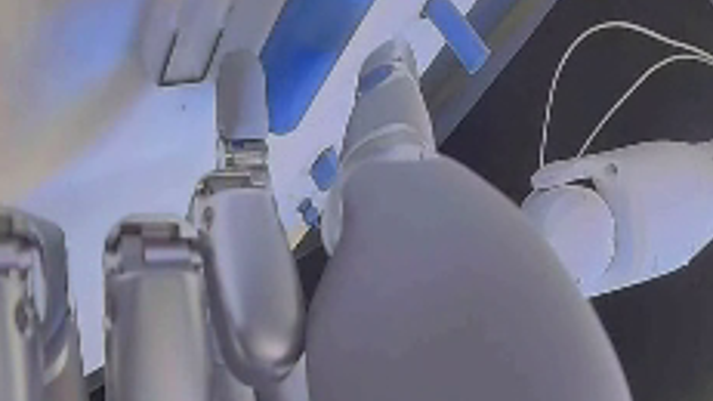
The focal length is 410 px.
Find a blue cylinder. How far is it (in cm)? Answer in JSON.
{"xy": [319, 20], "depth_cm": 12.9}
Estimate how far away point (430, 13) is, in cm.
23.1
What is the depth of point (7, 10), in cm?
8.0
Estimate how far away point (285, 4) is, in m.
0.131
